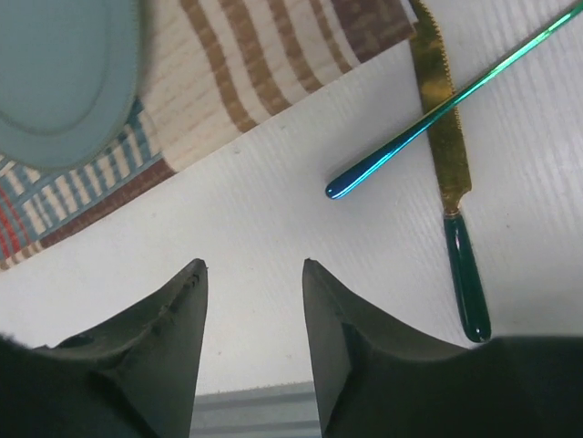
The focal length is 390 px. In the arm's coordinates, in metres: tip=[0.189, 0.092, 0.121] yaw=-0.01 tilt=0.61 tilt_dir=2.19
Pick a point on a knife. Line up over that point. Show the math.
Knife: pixel (455, 182)
Where the gripper would land: (324, 187)
Offset right in the picture: about 0.071 m
Offset up in the picture: about 0.011 m
Picture right, in the arm's axes = (cos(yaw), sin(yaw)) = (cos(-0.01), sin(-0.01)) = (1.000, -0.010)
Picture up, in the arm's axes = (-sin(yaw), cos(yaw)) = (0.010, 1.000)
Move = offset right * picture right + offset up * picture up = 0.071 * (1.000, -0.010) + 0.011 * (0.010, 1.000) = (0.071, 0.010) m
Target = tip + move = (0.189, 0.092) + (0.071, 0.010) = (0.260, 0.102) m
Length of the move = sqrt(0.071^2 + 0.010^2) = 0.072 m
Lined up to begin with (within 0.02 m)? 0.072 >= 0.02, so no
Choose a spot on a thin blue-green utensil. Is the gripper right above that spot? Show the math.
Thin blue-green utensil: pixel (430, 118)
Where the gripper would land: (324, 187)
Offset right in the picture: about 0.054 m
Offset up in the picture: about 0.045 m
Picture right, in the arm's axes = (cos(yaw), sin(yaw)) = (cos(-0.01), sin(-0.01)) = (1.000, -0.010)
Picture up, in the arm's axes = (-sin(yaw), cos(yaw)) = (0.010, 1.000)
Move = offset right * picture right + offset up * picture up = 0.054 * (1.000, -0.010) + 0.045 * (0.010, 1.000) = (0.054, 0.044) m
Target = tip + move = (0.189, 0.092) + (0.054, 0.044) = (0.243, 0.136) m
Length of the move = sqrt(0.054^2 + 0.044^2) = 0.070 m
Lined up (within 0.02 m)? 0.070 >= 0.02, so no
